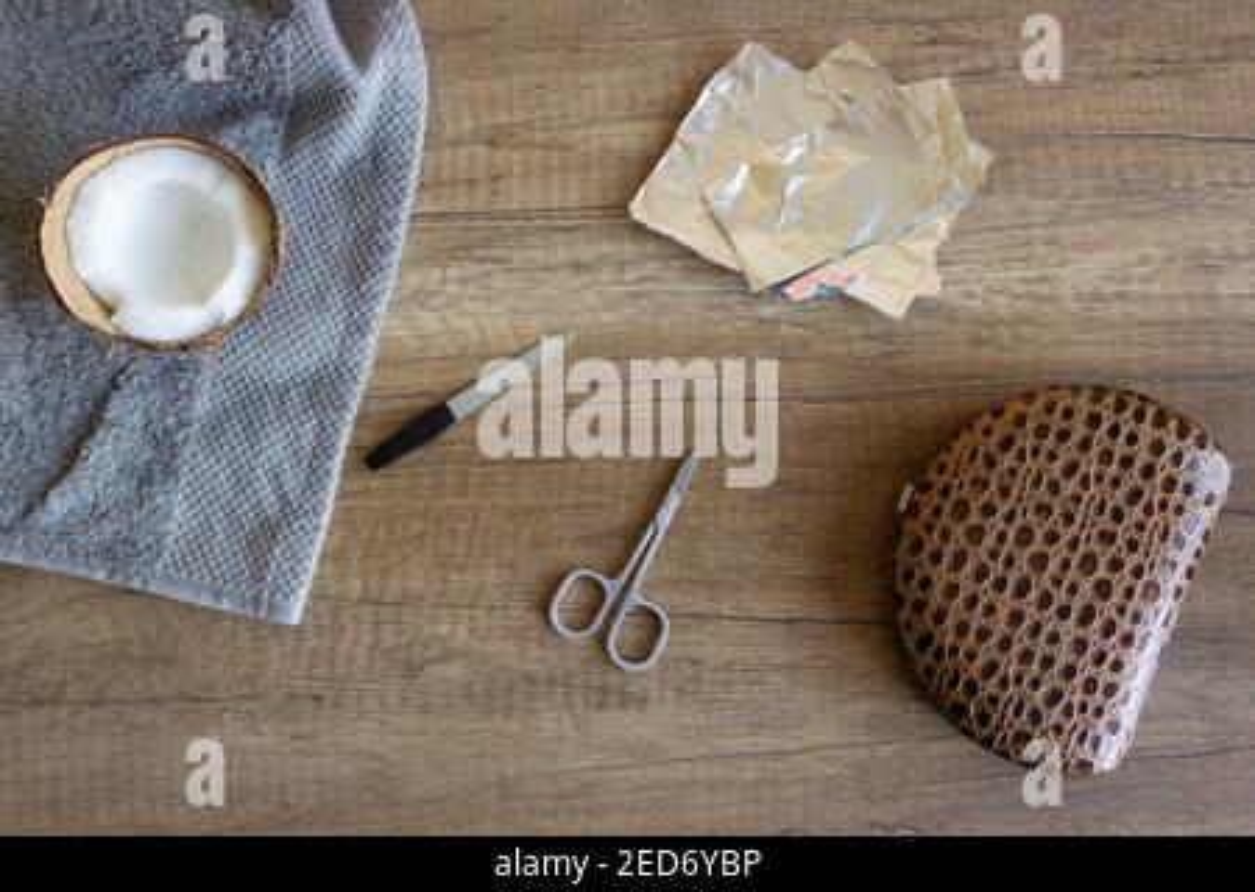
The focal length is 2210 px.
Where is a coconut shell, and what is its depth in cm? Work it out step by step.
Pixel: (79, 288)
Endpoints: (40, 243), (283, 246)
Apparent size = sqrt((283 - 40)^2 + (246 - 243)^2) = 243 px
True size: about 9.9 cm
Depth = focal length * true size / apparent size = 2210 * 9.9 / 243 = 90.0 cm
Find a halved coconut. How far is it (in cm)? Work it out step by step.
Pixel: (163, 243)
Endpoints: (40, 235), (280, 249)
Apparent size = sqrt((280 - 40)^2 + (249 - 235)^2) = 240 px
True size: about 9.9 cm
Depth = focal length * true size / apparent size = 2210 * 9.9 / 240 = 91.2 cm
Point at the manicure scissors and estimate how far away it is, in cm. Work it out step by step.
Pixel: (628, 583)
Endpoints: (606, 653), (695, 455)
Apparent size = sqrt((695 - 606)^2 + (653 - 455)^2) = 217 px
True size: about 9.3 cm
Depth = focal length * true size / apparent size = 2210 * 9.3 / 217 = 94.7 cm
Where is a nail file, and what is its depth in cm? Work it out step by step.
Pixel: (467, 402)
Endpoints: (366, 464), (567, 335)
Apparent size = sqrt((567 - 366)^2 + (464 - 335)^2) = 239 px
True size: about 10.2 cm
Depth = focal length * true size / apparent size = 2210 * 10.2 / 239 = 94.3 cm
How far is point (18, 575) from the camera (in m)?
0.949
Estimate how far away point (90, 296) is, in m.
0.909
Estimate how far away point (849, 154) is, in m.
0.968
